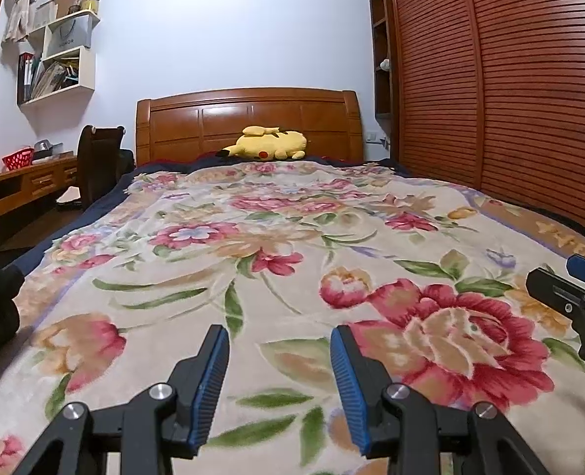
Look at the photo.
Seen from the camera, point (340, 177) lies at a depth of 1.417 m.
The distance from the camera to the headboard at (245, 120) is 1.790 m.
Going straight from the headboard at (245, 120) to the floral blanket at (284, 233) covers 1.351 m.
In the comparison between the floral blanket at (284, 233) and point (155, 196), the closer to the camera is the floral blanket at (284, 233).
